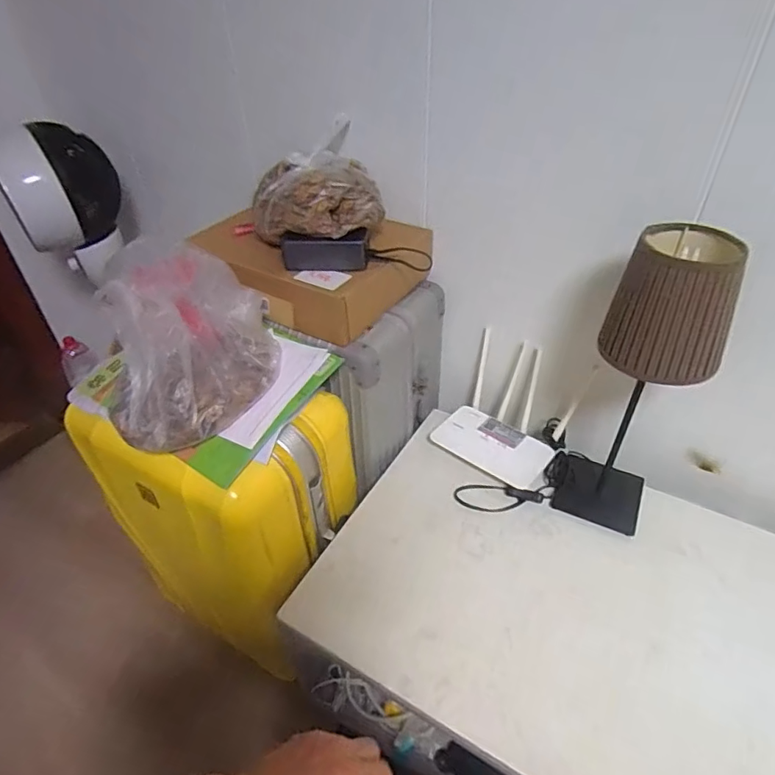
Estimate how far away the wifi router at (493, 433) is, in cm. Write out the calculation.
Endpoints: (540, 348), (478, 470)
True size ≈ 24.7 cm
Size in pixels = √((540 − 478)² + (470 − 348)²) = 137 px
Focal length ≈ 510 px
Depth = focal length × true size / size in pixels = 510 × 24.7 / 137 = 91.9 cm
